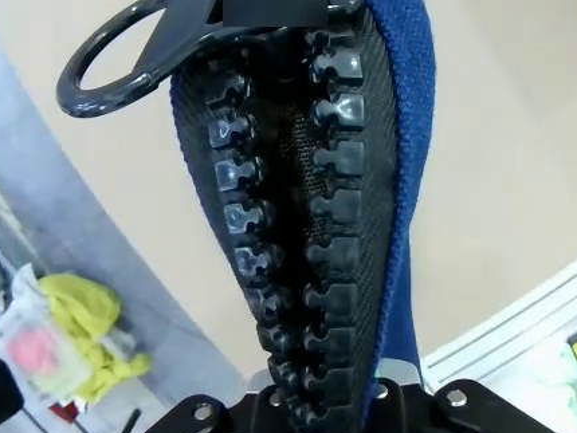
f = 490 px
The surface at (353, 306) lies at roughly 0.080 m from the camera.
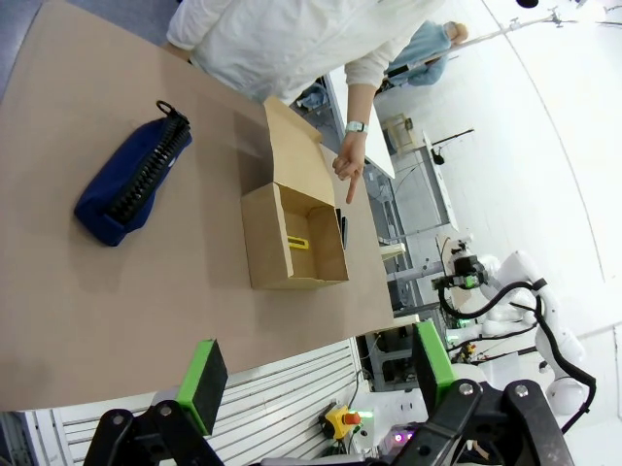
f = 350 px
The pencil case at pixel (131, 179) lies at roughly 0.365 m from the camera.
